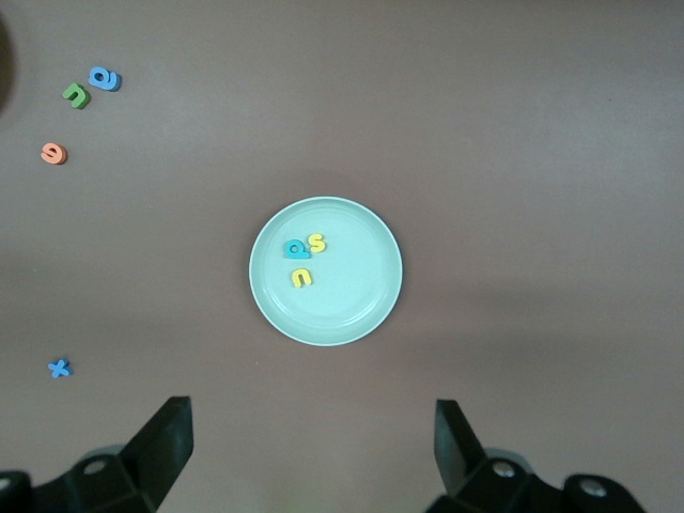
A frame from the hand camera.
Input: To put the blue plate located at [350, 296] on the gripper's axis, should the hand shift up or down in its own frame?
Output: down
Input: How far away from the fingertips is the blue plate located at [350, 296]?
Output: 15.8 inches
